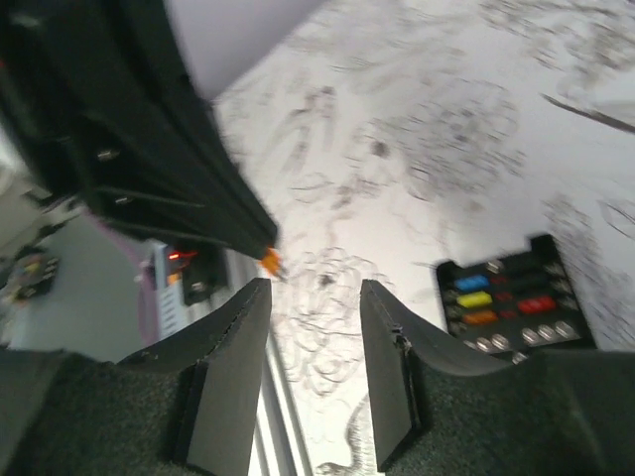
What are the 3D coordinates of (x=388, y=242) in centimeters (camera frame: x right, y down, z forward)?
(6.4, 0.2, 36.9)

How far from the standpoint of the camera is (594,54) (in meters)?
0.334

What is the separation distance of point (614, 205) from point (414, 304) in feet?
0.538

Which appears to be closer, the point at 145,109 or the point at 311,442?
the point at 145,109

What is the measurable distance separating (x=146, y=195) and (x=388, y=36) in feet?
1.418

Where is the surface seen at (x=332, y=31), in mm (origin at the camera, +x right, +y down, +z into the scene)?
(18, -304, 564)

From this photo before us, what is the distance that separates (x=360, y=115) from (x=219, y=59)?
0.325m

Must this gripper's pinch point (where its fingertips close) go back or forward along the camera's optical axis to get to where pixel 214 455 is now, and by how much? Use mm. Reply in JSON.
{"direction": "back", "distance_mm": 72}

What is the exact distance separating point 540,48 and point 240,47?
1.509 ft

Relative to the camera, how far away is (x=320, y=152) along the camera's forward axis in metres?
0.471

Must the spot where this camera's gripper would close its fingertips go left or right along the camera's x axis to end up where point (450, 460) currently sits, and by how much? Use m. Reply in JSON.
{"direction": "right", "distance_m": 0.026}

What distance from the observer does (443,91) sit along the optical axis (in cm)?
40.8

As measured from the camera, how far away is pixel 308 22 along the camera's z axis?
2.009 feet

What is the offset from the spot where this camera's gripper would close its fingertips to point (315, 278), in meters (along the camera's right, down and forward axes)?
(0.000, 0.021, 0.250)

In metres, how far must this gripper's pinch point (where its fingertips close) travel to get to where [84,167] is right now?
0.105

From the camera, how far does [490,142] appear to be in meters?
0.355

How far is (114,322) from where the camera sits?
552 mm

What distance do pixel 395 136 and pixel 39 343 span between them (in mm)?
661

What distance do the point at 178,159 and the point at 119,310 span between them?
48.2 cm

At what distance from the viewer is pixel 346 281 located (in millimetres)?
377

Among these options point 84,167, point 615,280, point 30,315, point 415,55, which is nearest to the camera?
point 84,167

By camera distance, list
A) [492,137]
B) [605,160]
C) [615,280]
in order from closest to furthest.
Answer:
1. [615,280]
2. [605,160]
3. [492,137]

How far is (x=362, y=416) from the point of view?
31.6 centimetres

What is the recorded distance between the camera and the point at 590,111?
0.316 meters

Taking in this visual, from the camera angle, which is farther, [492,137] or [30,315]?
[30,315]

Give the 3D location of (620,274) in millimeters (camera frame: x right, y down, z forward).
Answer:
(203, 23, 261)
